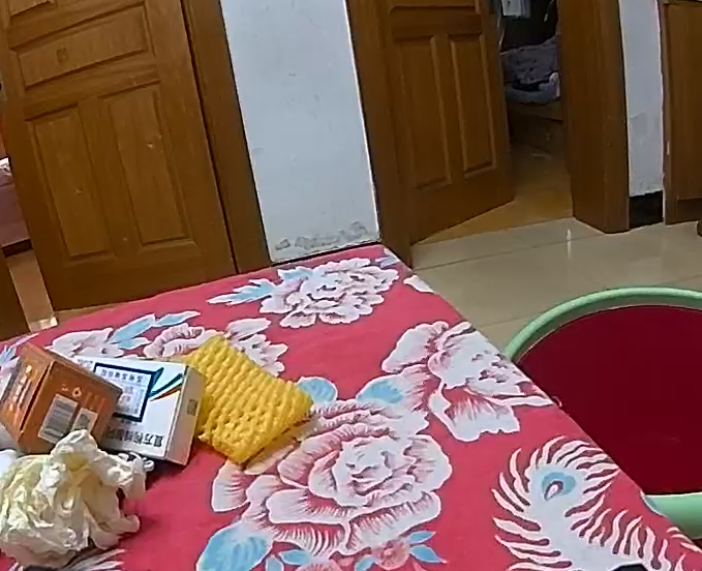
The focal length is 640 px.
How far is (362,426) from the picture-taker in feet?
1.04

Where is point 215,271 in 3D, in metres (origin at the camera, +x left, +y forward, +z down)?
(0.461, 2.146, -0.053)

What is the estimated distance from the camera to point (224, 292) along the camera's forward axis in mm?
543

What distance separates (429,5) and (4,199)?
2.09 meters

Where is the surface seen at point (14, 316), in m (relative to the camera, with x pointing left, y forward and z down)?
(1.138, 1.948, 0.069)

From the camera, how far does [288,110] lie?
72.01 inches

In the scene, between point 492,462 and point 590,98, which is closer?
point 492,462

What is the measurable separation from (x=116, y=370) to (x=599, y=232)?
2.22 metres

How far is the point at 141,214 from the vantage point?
6.907 ft

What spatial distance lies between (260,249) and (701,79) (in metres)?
1.77

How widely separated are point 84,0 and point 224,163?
796 mm

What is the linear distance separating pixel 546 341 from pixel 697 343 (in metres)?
0.12

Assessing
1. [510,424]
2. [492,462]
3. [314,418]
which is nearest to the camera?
[492,462]

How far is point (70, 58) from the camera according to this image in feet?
6.31

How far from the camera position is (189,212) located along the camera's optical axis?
2083 mm

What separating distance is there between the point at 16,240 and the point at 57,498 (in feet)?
9.83

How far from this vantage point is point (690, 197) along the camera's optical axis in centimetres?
226.3

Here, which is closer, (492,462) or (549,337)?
(492,462)

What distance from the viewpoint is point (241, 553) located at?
23.7 centimetres

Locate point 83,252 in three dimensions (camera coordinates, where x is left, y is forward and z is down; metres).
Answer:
(0.972, 2.183, -0.143)

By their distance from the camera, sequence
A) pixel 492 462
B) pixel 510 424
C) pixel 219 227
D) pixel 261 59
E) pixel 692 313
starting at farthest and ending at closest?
pixel 219 227, pixel 261 59, pixel 692 313, pixel 510 424, pixel 492 462

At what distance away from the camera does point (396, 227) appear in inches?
80.61

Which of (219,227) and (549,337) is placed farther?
(219,227)
